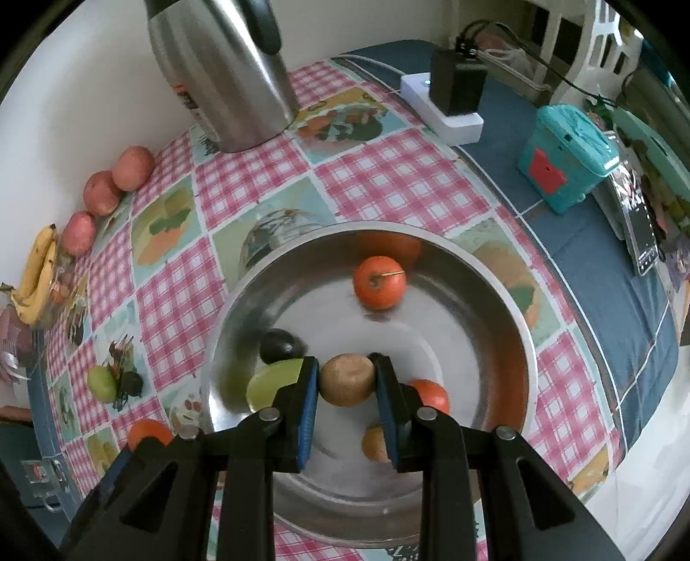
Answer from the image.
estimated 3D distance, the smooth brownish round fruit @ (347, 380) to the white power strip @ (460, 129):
24.7 centimetres
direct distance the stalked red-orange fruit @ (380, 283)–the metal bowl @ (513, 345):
9.9 centimetres
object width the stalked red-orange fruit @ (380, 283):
3.5 centimetres
